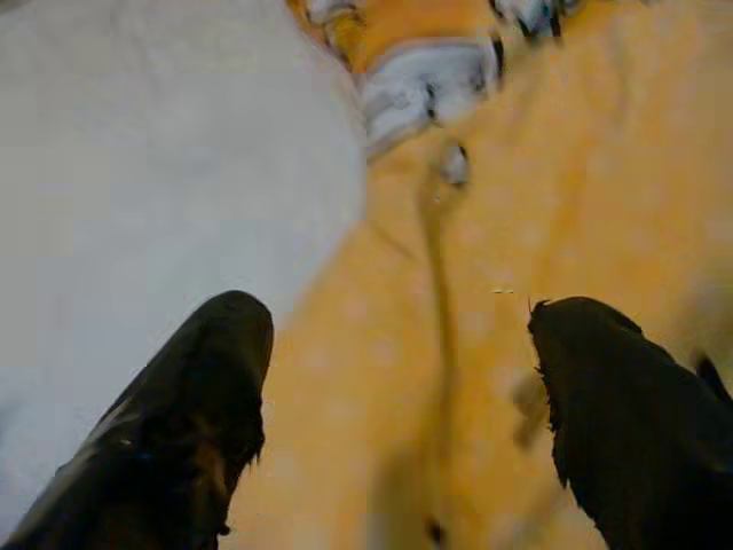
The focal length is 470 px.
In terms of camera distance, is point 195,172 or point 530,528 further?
point 195,172

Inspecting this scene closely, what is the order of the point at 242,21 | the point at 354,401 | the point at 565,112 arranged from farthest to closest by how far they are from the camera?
the point at 242,21 > the point at 565,112 > the point at 354,401

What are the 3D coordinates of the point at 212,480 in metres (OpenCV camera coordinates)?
(-0.023, 0.031, 0.067)

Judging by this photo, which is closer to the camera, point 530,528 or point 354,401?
point 530,528

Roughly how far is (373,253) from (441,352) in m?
0.07

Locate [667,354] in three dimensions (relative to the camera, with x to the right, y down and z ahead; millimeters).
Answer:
(50, 14, 77)

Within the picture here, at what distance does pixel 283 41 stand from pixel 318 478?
0.52m

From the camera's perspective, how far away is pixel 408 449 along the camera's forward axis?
0.16 metres

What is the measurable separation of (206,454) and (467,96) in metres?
0.30

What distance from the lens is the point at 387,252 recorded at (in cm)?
22.3

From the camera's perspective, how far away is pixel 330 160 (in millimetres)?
350

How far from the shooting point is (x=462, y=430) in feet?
0.51

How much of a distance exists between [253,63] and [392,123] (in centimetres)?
27.4

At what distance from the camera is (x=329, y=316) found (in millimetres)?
209

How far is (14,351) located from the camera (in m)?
0.29

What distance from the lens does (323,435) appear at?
0.559ft

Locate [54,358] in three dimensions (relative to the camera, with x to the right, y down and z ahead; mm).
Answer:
(-193, 54, 282)

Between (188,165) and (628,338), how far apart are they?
38.7 centimetres

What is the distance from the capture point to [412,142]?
0.30 meters

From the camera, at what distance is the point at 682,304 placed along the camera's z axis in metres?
0.16

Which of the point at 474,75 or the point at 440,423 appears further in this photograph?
the point at 474,75

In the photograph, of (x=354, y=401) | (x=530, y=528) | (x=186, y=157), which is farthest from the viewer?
(x=186, y=157)

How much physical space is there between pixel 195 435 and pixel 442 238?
169 millimetres
